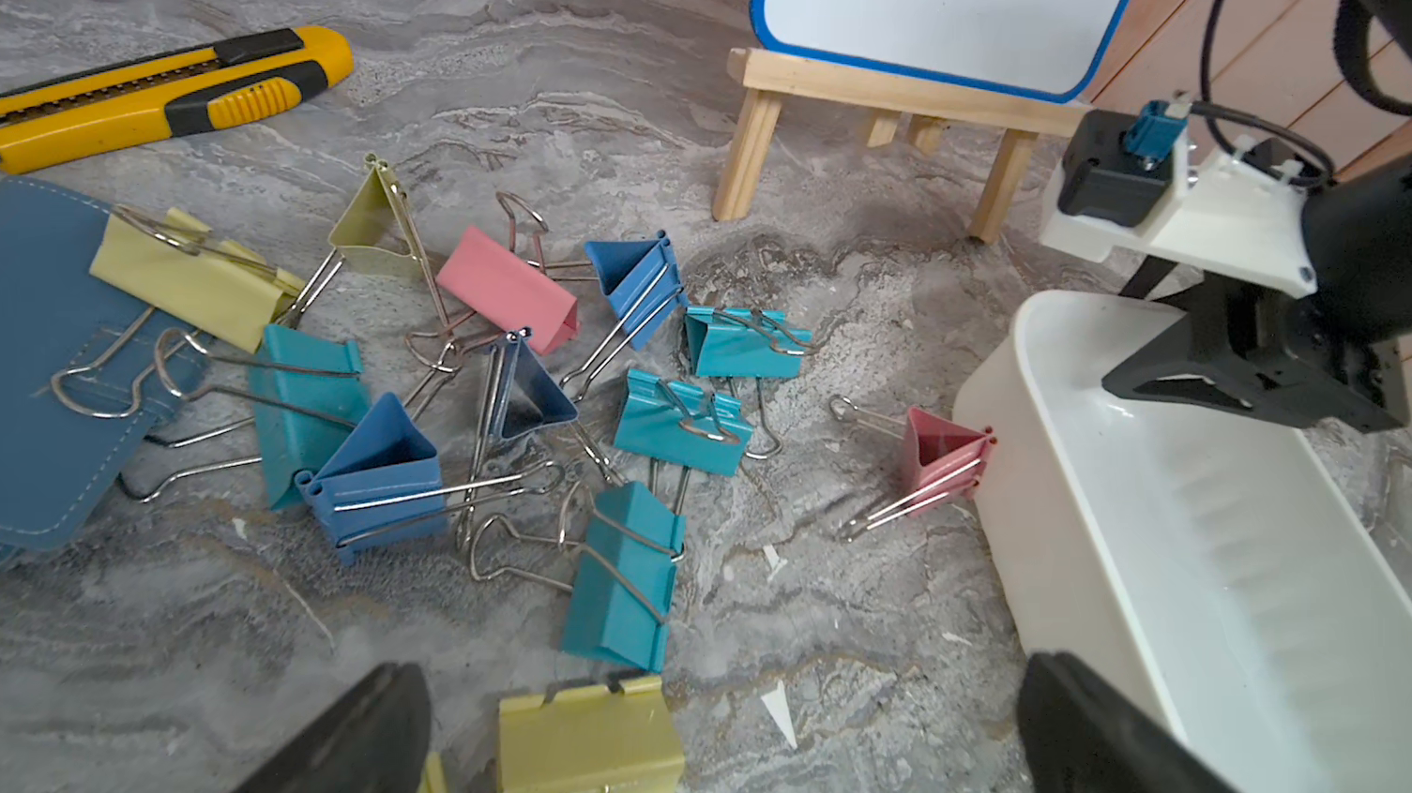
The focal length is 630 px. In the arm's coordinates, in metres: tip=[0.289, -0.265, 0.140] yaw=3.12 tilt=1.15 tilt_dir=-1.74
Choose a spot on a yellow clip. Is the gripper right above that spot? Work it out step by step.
Yellow clip: pixel (587, 761)
Spot straight below the gripper: (600, 750)
Error right in the picture ≈ -0.003 m
Error up in the picture ≈ -0.002 m
Picture right, in the arm's axes = (cos(yaw), sin(yaw)) = (cos(3.12), sin(3.12)) = (-1.000, 0.022)
Picture up, in the arm's axes = (-sin(yaw), cos(yaw)) = (-0.022, -1.000)
Move = error right · picture right + error up · picture up = -0.003 · (-1.000, 0.022) + (-0.002) · (-0.022, -1.000) = (0.003, 0.002) m
New position = tip + move = (0.289, -0.265) + (0.003, 0.002) = (0.292, -0.263) m
Length of the move = √(0.003² + 0.002²) = 0.004 m
Lined up (within 0.02 m)? 0.004 < 0.02, so yes
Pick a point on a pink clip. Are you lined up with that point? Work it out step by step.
Pink clip: pixel (939, 452)
Spot straight below the gripper: (600, 750)
Error right in the picture ≈ 0.127 m
Error up in the picture ≈ 0.101 m
Picture right, in the arm's axes = (cos(yaw), sin(yaw)) = (cos(3.12), sin(3.12)) = (-1.000, 0.022)
Picture up, in the arm's axes = (-sin(yaw), cos(yaw)) = (-0.022, -1.000)
Move = error right · picture right + error up · picture up = 0.127 · (-1.000, 0.022) + 0.101 · (-0.022, -1.000) = (-0.129, -0.098) m
New position = tip + move = (0.289, -0.265) + (-0.129, -0.098) = (0.160, -0.363) m
Length of the move = √((-0.129)² + (-0.098)²) = 0.162 m
Lined up (within 0.02 m)? 0.162 ≥ 0.02, so no
